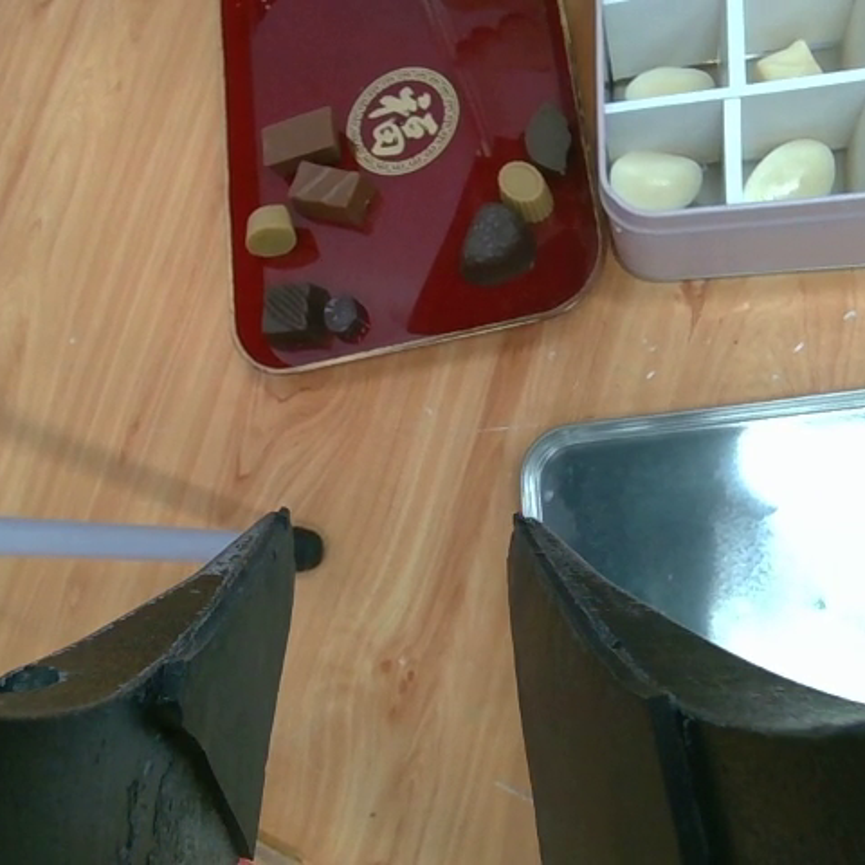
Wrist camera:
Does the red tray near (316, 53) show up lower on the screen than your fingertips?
No.

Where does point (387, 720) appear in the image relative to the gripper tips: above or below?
In the image, point (387, 720) is below the gripper tips.

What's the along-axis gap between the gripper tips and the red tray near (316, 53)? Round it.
Depth-wise, along the approach, the red tray near (316, 53) lies in front of the fingers by 32cm.

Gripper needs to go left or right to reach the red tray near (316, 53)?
Relative to my fingers, the red tray near (316, 53) is on my left.

